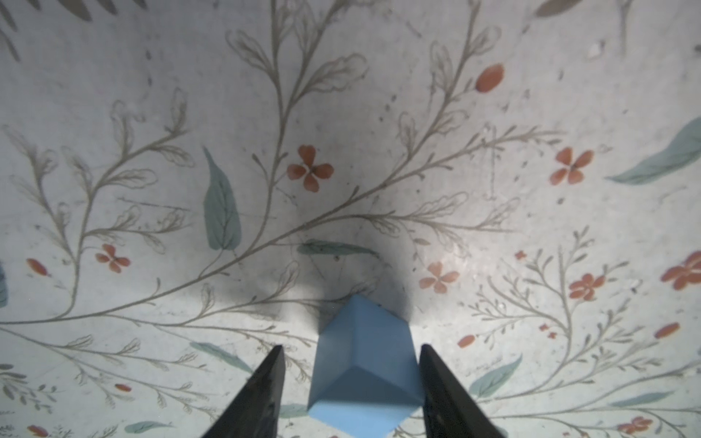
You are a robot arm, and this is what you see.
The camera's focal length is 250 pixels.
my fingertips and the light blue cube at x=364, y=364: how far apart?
21 mm
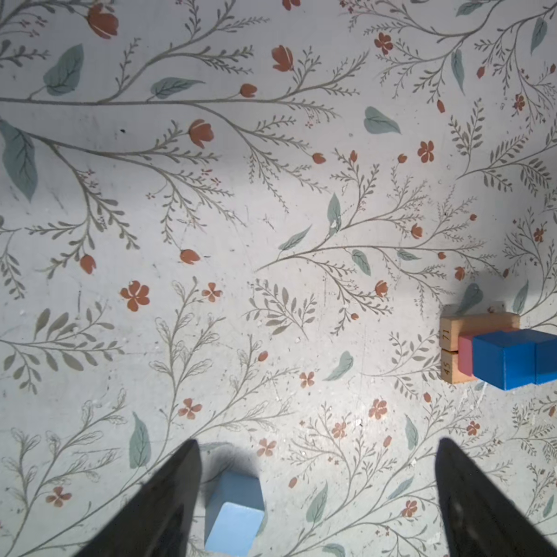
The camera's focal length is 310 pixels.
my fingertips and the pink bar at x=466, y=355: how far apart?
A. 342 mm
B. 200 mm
B
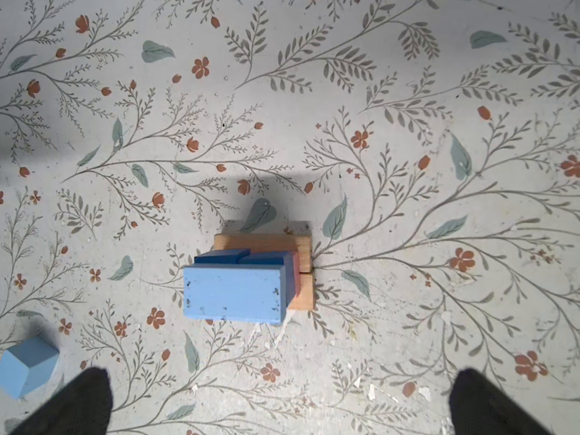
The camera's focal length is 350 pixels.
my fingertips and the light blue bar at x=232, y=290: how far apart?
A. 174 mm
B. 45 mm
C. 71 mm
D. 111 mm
D
